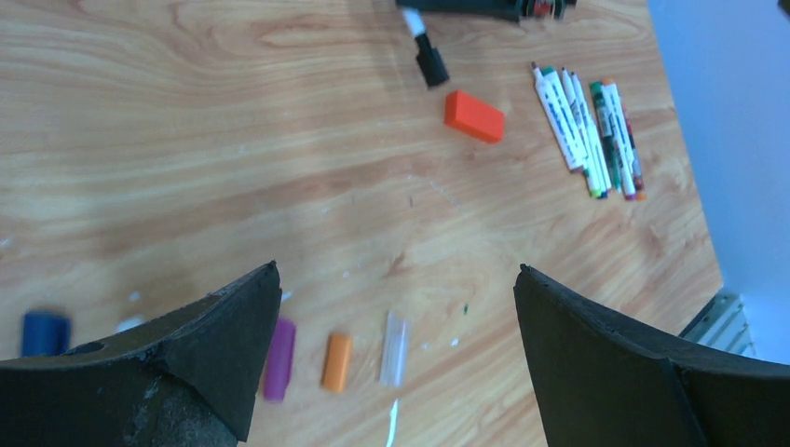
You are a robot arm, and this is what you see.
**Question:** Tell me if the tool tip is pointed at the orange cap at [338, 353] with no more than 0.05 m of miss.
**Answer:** No.

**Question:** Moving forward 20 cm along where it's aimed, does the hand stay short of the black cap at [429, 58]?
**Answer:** No.

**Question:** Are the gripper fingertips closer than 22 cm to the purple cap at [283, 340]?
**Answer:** Yes.

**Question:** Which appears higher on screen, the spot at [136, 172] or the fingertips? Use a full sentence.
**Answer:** The spot at [136, 172] is higher in the picture.

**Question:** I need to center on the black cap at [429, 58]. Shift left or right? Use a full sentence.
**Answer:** The black cap at [429, 58] is positioned to the gripper's right.

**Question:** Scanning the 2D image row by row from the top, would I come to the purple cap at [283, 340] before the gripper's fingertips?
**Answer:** No.

